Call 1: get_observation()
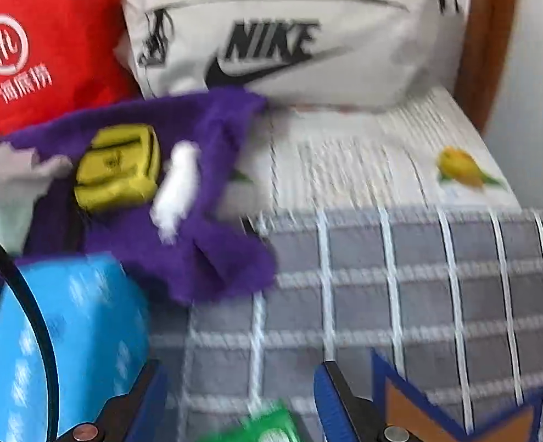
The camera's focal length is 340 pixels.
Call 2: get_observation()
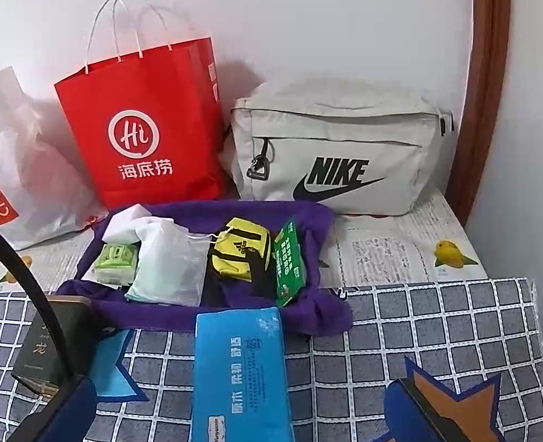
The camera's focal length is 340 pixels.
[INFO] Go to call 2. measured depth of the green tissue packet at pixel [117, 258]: 17 inches
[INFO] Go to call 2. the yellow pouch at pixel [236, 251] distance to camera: 18 inches
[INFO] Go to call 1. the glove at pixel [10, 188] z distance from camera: 10 inches
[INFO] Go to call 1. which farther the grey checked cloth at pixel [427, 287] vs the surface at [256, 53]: the surface at [256, 53]
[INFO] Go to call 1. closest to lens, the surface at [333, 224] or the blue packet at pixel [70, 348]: the blue packet at pixel [70, 348]
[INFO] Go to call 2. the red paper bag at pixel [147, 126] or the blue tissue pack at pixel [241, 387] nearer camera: the blue tissue pack
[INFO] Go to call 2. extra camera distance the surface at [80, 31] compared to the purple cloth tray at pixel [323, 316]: 4 inches
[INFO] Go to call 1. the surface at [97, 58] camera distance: 13 inches
